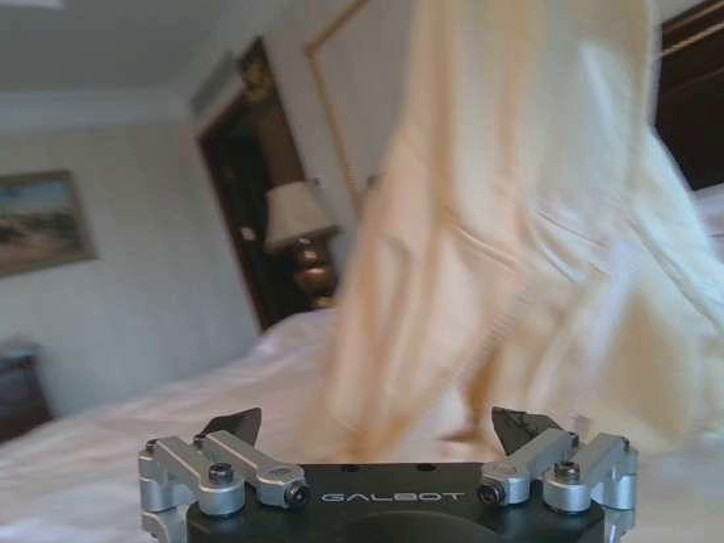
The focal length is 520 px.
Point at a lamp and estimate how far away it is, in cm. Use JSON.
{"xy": [301, 226], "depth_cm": 277.9}
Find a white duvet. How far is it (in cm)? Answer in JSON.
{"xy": [33, 526], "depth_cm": 55.7}
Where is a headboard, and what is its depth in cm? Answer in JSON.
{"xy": [712, 69], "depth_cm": 150.8}
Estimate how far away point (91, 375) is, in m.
3.337
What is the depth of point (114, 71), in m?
3.402
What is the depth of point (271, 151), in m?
3.304
